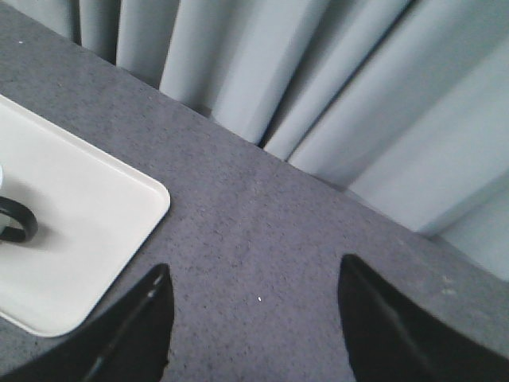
How much reach is still needed along the approach axis to get level with the mug? Tell me briefly. Answer: About 23.2 centimetres, forward only.
Check whether the mug lies right of the TCP. (yes/no) Answer: No
